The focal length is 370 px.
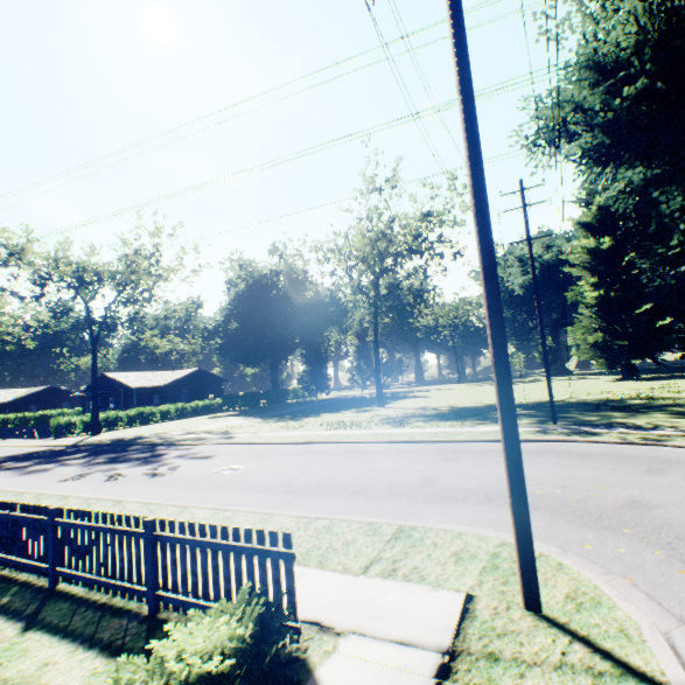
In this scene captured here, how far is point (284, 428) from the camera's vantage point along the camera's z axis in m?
25.8

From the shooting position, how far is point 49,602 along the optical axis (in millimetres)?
5804

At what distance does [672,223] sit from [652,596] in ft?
152

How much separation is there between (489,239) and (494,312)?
93cm

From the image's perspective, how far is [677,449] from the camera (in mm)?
11073

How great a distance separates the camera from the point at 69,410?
6527cm

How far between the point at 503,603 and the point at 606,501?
4650 millimetres

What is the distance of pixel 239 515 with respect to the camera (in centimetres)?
868

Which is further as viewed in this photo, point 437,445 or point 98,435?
point 98,435

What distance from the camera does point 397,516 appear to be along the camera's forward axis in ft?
26.2

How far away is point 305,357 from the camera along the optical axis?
2565 inches

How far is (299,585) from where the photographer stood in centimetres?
543

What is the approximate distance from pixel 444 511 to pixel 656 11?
108 ft

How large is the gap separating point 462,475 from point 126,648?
847 cm

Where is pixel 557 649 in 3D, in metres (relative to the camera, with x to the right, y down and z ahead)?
(2.18, 3.12, 3.74)

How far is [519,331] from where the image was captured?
73625mm

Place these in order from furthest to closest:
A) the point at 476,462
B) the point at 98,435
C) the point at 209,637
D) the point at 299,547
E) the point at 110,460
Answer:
the point at 98,435 > the point at 110,460 > the point at 476,462 > the point at 299,547 > the point at 209,637

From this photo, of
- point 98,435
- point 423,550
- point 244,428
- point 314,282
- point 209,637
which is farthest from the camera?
point 314,282

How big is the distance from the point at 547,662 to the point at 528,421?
1703cm

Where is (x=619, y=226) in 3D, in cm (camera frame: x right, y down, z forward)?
(3117, -1297, 4197)

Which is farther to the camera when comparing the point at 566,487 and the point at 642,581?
the point at 566,487

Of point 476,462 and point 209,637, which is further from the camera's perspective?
point 476,462

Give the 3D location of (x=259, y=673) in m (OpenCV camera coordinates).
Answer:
(-0.79, 3.17, 3.55)
